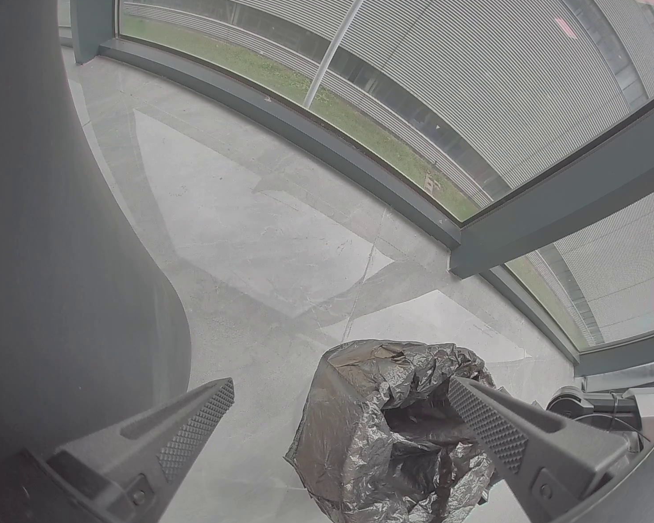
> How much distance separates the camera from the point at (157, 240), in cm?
35.4
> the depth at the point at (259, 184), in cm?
47.9
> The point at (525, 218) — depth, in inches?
17.1
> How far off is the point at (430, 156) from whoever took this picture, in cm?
55.8
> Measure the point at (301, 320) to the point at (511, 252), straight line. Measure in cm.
52.9
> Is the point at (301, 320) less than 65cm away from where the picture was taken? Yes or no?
yes
